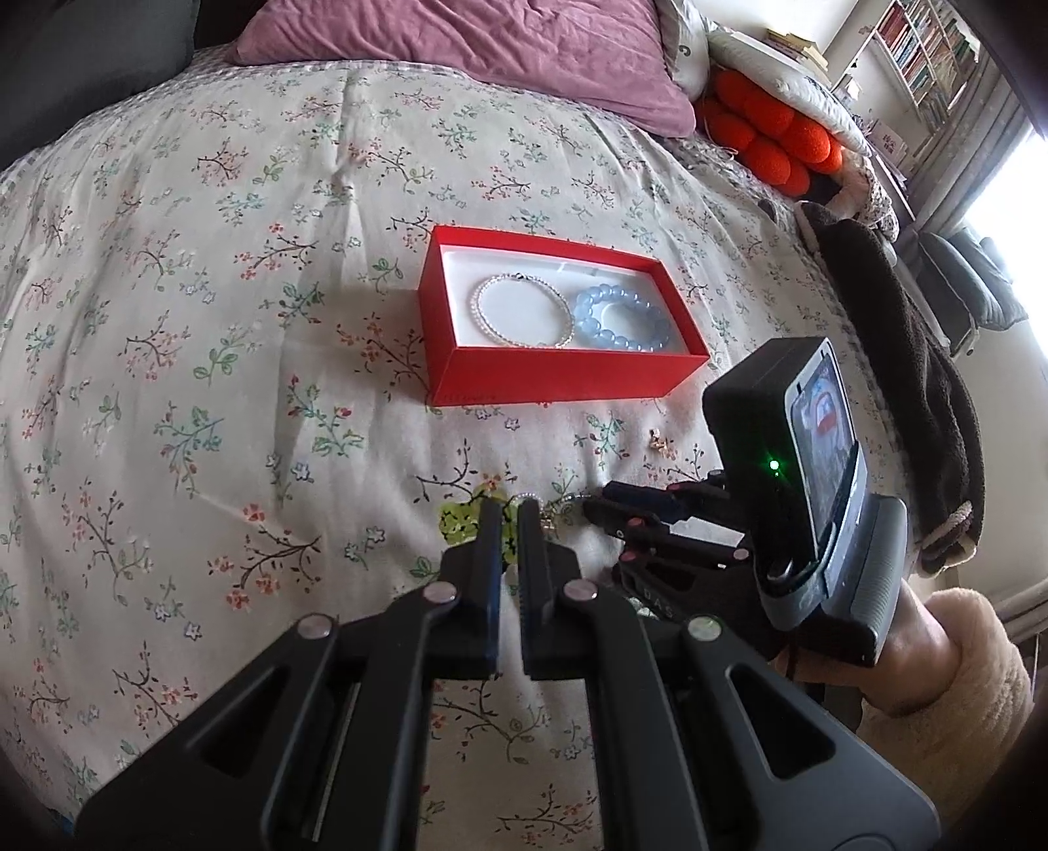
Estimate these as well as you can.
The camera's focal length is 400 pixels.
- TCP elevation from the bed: 7.1 centimeters
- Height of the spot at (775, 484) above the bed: 12.4 centimeters
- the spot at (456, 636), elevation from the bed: 11.5 centimeters
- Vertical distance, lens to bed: 19.7 centimeters
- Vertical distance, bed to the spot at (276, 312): 0.0 centimeters
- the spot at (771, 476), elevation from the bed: 12.4 centimeters
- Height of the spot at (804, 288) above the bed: 3.3 centimeters
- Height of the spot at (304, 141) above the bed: 1.9 centimeters
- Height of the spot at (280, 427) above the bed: 0.0 centimeters
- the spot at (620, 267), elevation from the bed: 3.0 centimeters
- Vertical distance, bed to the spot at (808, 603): 12.4 centimeters
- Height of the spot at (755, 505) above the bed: 11.5 centimeters
